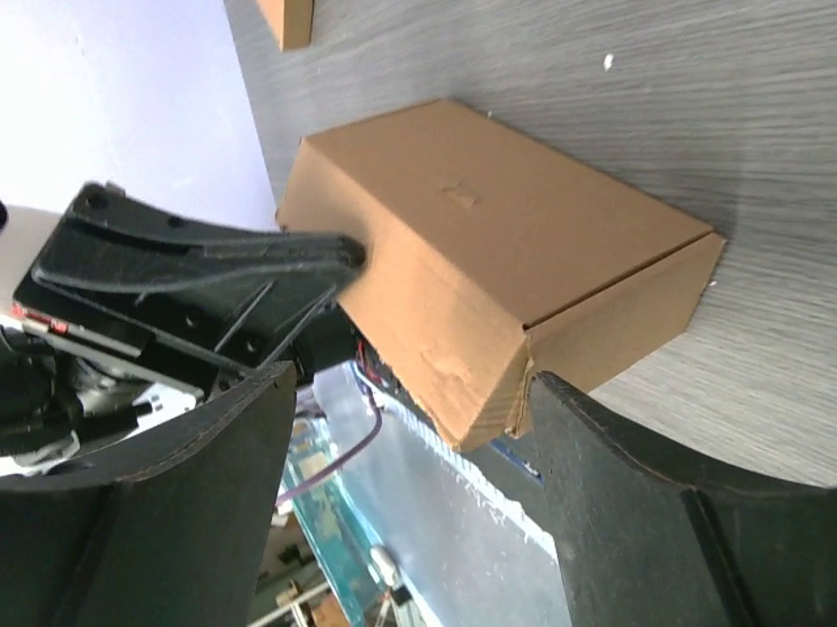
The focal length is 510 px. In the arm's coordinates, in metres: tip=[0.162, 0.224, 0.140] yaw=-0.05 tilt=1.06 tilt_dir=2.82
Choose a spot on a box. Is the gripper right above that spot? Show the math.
Box: at (518, 264)
Where the gripper would land: (484, 345)
Offset right in the picture: about -0.015 m, after correcting for the viewing angle (in raw pixels, the point is right of the landing spot)
Offset up in the picture: about 0.014 m
Picture right, in the arm's axes = (cos(yaw), sin(yaw)) = (cos(-0.05), sin(-0.05)) = (0.999, -0.050)
Picture up, in the arm's axes = (-sin(yaw), cos(yaw)) = (0.050, 0.999)
Move = offset right * picture right + offset up * picture up = -0.015 * (0.999, -0.050) + 0.014 * (0.050, 0.999) = (-0.014, 0.015) m
New position = tip + move = (0.162, 0.224) + (-0.014, 0.015) = (0.148, 0.239) m
Distance to move = sqrt((-0.014)^2 + 0.015^2) = 0.021 m
Lined up (within 0.02 m)? 0.021 >= 0.02, so no
